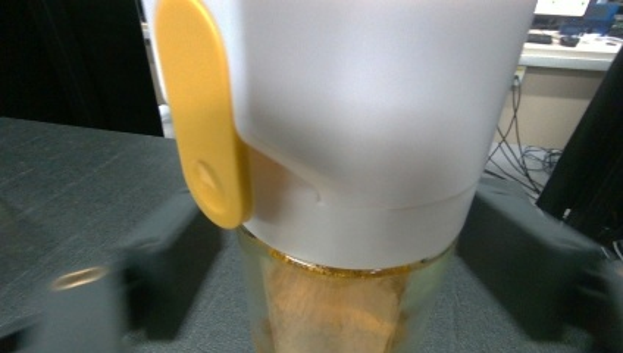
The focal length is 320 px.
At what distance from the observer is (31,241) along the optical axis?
0.624 feet

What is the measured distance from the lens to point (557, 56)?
3.926 feet

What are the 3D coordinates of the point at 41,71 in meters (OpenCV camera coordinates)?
(-0.959, -0.373, 1.129)

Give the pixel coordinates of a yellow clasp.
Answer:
(200, 124)

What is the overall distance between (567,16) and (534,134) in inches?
21.38

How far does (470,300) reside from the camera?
16.4 centimetres

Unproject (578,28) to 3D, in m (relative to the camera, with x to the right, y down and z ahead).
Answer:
(1.190, -0.658, 1.416)

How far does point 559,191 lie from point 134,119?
1603mm

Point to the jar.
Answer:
(368, 111)

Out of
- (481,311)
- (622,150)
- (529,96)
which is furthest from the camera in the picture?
(529,96)

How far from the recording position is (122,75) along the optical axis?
120.6cm

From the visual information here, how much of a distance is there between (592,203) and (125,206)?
1.310m

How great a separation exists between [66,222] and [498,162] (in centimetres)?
161.8

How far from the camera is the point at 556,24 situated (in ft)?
4.612

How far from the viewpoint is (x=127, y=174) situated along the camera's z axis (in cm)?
25.6

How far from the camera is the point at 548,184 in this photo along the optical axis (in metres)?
1.136

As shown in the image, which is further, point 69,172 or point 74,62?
point 74,62

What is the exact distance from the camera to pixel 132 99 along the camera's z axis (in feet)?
4.084

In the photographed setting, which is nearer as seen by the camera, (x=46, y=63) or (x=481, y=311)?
(x=481, y=311)
